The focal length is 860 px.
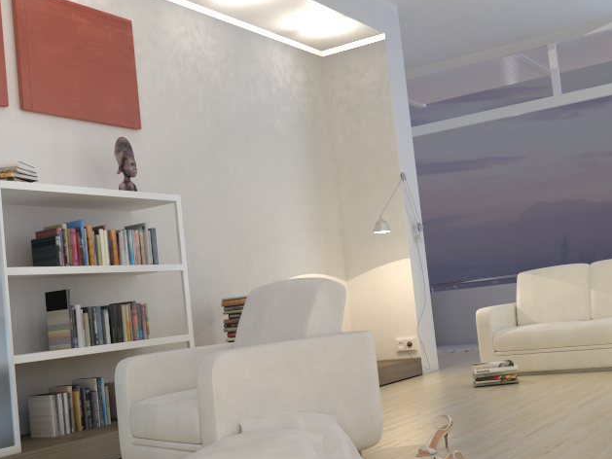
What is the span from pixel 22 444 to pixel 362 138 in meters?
4.68

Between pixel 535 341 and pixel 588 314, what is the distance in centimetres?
66

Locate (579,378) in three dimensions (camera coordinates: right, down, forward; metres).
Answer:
(1.98, 1.08, 6.14)

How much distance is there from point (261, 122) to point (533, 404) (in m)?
3.60

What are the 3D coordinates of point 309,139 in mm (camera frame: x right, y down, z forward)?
(39, -848, 8159)

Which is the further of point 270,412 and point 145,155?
point 145,155

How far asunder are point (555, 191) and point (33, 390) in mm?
11530

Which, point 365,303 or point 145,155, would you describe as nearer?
point 145,155

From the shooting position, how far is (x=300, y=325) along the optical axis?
12.8ft

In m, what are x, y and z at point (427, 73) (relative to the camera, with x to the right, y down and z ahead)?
(1.52, -1.95, 10.76)

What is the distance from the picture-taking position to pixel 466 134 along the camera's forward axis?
14.8 meters

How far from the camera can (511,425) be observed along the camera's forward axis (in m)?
4.38

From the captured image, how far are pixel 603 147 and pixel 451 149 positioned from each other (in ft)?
9.16

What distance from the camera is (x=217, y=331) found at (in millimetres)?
6654

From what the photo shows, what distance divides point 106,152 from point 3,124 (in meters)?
0.82

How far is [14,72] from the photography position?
5410 mm

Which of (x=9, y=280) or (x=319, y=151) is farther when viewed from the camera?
(x=319, y=151)

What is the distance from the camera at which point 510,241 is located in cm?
1472

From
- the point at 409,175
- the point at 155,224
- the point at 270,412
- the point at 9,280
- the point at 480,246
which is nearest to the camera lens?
the point at 270,412

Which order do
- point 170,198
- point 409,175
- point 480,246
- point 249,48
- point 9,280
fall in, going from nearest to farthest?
point 9,280 < point 170,198 < point 249,48 < point 409,175 < point 480,246

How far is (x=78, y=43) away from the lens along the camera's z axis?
5.84m

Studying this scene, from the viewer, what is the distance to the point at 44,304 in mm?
5343

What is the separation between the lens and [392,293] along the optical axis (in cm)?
808
